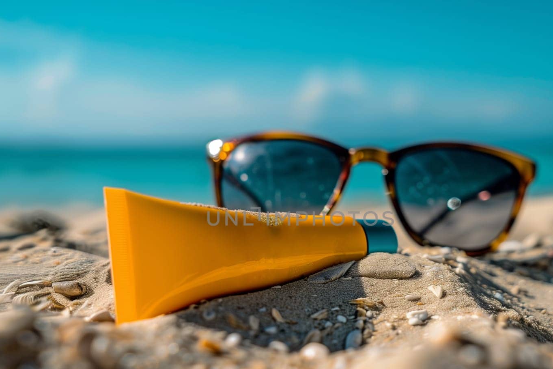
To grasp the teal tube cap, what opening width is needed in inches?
Close to 0.6 inches.
